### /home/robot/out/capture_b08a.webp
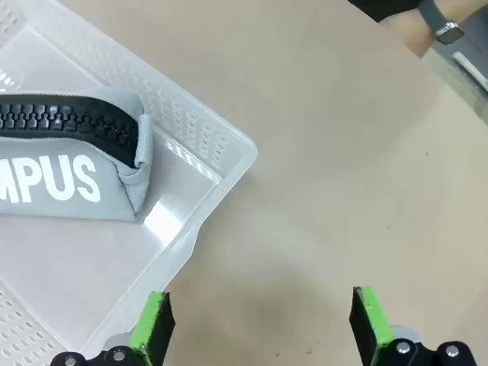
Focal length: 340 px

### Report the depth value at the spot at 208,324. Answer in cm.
Approximately 23.9 cm

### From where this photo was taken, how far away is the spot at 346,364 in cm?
Approximately 24.2 cm

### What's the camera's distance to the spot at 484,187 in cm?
Approximately 29.2 cm

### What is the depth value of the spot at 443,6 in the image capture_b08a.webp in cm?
Approximately 31.6 cm

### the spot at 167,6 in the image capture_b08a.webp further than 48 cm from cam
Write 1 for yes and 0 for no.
0

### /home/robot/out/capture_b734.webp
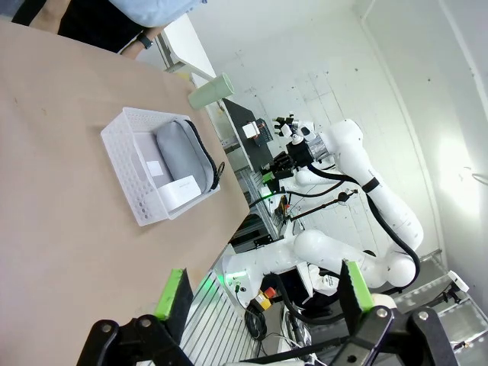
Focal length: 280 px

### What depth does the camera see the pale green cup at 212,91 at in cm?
Approximately 96.3 cm

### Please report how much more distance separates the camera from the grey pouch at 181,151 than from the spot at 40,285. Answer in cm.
Approximately 38.9 cm

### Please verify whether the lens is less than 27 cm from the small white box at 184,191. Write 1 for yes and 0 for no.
0

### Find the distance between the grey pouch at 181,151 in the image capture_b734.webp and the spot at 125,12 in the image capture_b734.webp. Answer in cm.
Approximately 38.5 cm

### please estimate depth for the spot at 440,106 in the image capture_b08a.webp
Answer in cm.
Approximately 30.4 cm

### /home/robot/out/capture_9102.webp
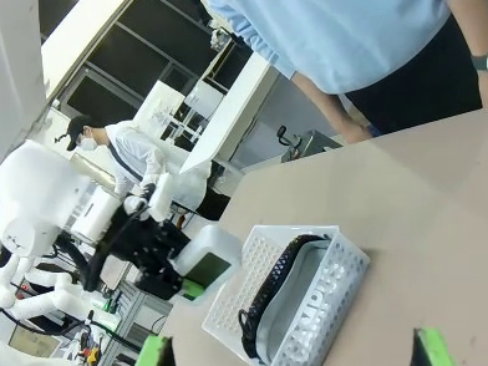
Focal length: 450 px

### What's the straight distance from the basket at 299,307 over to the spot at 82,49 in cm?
Approximately 531.0 cm

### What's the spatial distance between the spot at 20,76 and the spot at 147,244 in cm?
Approximately 434.2 cm

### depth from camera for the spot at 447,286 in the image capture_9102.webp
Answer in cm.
Approximately 44.3 cm

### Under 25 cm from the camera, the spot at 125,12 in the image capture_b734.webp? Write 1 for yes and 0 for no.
0

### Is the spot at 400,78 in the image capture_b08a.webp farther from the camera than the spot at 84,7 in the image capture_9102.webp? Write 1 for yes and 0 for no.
0

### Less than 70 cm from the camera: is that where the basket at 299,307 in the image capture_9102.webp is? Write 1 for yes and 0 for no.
1

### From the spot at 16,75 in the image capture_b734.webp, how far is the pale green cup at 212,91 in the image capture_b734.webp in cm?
Approximately 73.2 cm

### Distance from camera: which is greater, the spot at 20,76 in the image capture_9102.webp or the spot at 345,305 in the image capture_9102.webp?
The spot at 20,76 in the image capture_9102.webp

